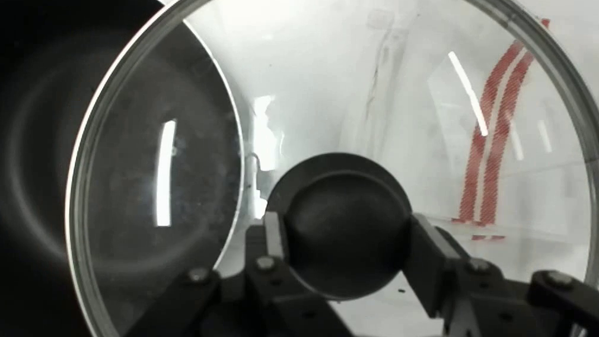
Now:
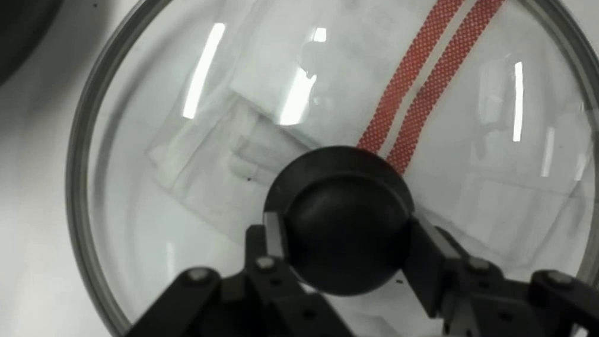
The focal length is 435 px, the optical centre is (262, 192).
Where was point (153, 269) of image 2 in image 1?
[352, 312]
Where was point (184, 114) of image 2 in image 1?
hidden
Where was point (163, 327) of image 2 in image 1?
on the gripper
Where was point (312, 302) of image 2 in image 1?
on the gripper
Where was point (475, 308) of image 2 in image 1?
on the gripper
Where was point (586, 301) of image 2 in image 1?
on the gripper
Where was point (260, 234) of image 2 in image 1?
on the gripper
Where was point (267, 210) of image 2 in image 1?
on the gripper
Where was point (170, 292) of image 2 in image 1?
on the gripper
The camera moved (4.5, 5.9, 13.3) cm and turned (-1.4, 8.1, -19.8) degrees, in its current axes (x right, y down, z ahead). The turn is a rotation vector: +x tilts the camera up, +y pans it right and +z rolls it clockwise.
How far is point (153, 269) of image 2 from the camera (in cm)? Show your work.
Match in image 1: (352, 312)
Lens distortion: small
Corrected for the turn = (352, 312) rotated by (1.4, -8.1, 19.8) degrees = (247, 312)
Parallax in x = 247 - 153 = 94 px
Pixels from centre = 247 - 262 = -15 px
Depth = (focal length * move right - pixels from centre * move ahead) / parallax = (435 * 4.5 - (-15) * 13.3) / 94 = (1957.5 - (-199.5)) / 94 = 2157 / 94 = 22.9 cm
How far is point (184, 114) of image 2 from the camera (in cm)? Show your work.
Match in image 1: hidden, so can't triangulate
Depth by eye ≈ 21.1 cm
